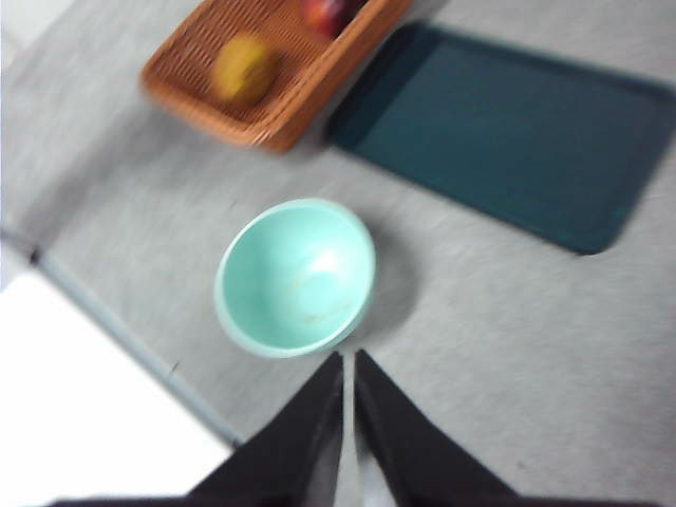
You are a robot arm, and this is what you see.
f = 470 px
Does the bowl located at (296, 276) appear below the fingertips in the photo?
no
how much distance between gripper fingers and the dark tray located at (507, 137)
33.0 centimetres
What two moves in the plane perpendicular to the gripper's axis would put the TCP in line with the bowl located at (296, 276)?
left 4.3 centimetres, then down 9.2 centimetres
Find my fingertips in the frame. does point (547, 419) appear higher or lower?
lower
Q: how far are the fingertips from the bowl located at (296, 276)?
28.2 centimetres
